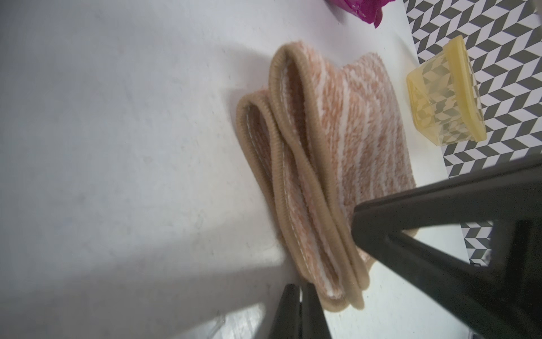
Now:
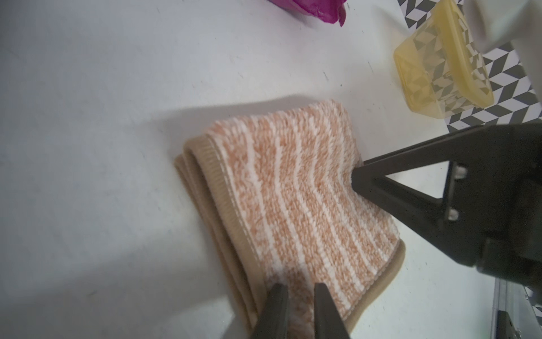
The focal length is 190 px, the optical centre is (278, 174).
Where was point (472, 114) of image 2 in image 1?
[465, 151]
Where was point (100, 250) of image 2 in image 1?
[154, 122]
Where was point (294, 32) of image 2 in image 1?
[328, 23]
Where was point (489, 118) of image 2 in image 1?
[479, 157]
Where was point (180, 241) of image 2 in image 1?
[220, 146]
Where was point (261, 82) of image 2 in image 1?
hidden
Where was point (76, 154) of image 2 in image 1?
[148, 34]
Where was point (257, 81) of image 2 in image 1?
hidden
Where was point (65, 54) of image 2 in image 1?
out of view
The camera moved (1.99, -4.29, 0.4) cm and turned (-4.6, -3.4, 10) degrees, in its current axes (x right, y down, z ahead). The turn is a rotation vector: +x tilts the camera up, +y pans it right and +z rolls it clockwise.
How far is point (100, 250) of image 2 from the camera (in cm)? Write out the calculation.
In image 1: (154, 122)
Lens distortion: small
With the camera's turn undone = (154, 122) rotated by (4.6, 3.4, -10) degrees = (159, 129)
Parallax in y = 129 - 250 = -121 px
Pixels from centre = 129 - 174 = -45 px
Depth = (focal length · move down - pixels from centre · move ahead) / parallax = (190 · (-4.29) - (-45) · 0.4) / (-121) = (-815.1 - (-18)) / (-121) = -797.1 / (-121) = 6.6 cm
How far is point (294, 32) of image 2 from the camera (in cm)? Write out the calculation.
In image 1: (328, 23)
Lens distortion: small, but non-square pixels can throw off triangulation
Depth ≈ 17.0 cm
